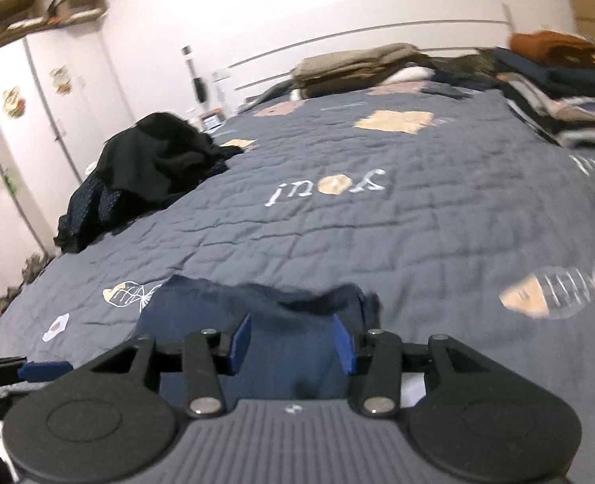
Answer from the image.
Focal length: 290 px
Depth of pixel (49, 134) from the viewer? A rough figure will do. It's 145 centimetres away.
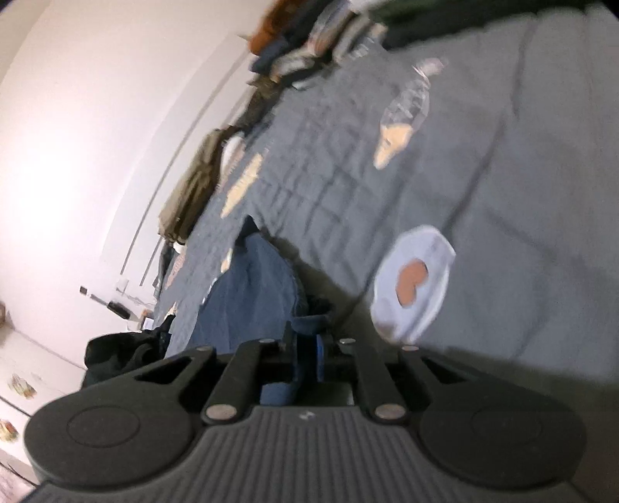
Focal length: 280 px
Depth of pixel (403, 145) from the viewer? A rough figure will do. It's 22 centimetres away.
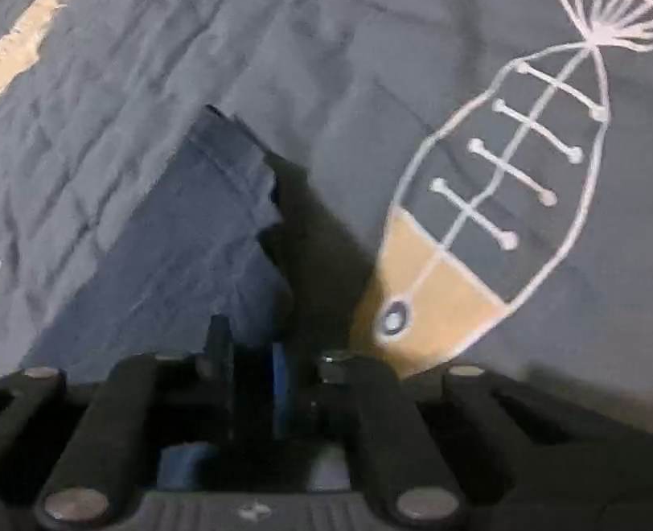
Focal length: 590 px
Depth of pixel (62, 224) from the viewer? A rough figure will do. It's 30 centimetres away.
